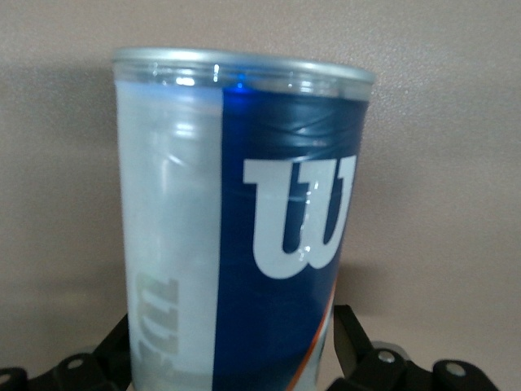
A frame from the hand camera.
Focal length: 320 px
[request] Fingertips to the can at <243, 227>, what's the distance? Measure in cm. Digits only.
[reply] 9.1
